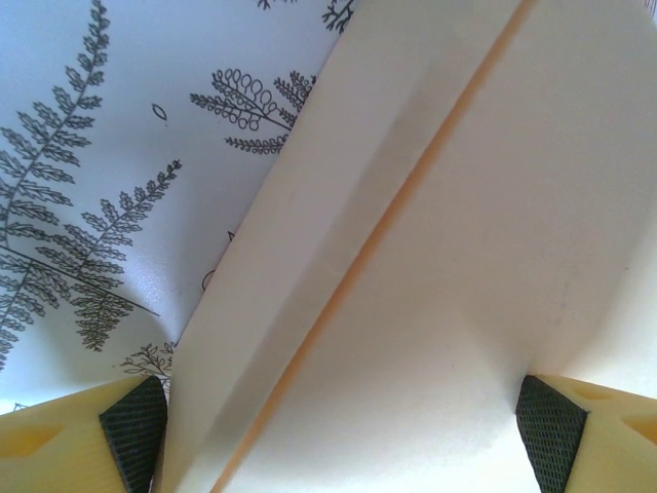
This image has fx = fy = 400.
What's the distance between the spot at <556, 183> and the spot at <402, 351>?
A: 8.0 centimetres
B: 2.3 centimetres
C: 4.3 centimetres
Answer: C
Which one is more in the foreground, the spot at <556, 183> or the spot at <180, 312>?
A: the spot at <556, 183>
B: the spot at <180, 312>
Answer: A
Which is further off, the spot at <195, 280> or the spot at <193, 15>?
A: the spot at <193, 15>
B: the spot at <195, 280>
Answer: B
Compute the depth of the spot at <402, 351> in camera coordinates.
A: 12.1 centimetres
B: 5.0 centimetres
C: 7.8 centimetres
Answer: C
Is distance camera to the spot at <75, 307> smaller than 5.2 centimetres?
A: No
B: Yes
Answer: A
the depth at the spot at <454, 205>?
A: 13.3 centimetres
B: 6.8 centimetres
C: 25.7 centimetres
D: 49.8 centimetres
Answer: B
